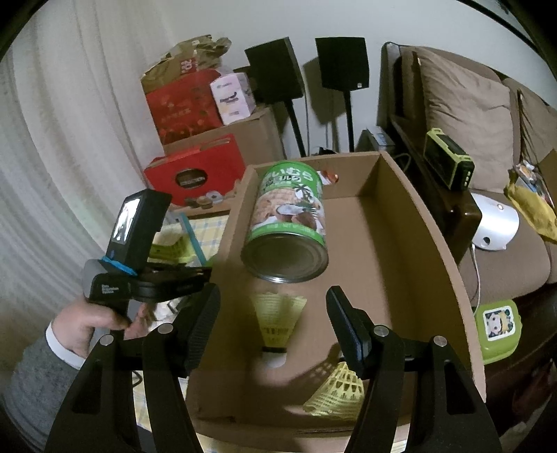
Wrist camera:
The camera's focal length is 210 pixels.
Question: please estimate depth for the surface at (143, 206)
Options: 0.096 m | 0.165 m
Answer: 0.165 m

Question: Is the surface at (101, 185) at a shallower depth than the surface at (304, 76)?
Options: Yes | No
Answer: Yes

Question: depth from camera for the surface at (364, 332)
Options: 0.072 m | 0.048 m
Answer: 0.072 m

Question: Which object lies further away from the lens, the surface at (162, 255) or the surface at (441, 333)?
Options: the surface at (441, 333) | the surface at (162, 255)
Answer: the surface at (162, 255)

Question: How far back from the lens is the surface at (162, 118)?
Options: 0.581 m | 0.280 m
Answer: 0.581 m

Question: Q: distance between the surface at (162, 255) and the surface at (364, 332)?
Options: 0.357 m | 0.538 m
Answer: 0.357 m

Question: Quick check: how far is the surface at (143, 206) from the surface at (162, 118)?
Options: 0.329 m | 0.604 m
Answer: 0.604 m

